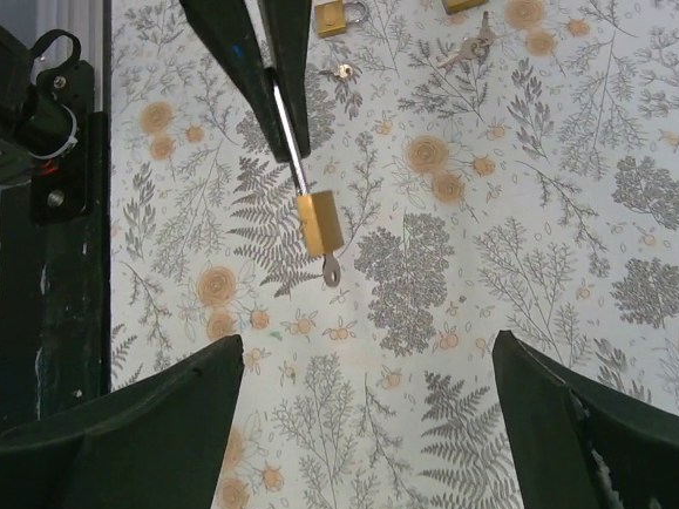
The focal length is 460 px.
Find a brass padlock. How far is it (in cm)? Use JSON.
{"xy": [317, 210], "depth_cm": 19.2}
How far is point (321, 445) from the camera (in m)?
0.39
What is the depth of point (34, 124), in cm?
45.9
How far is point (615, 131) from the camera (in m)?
0.41
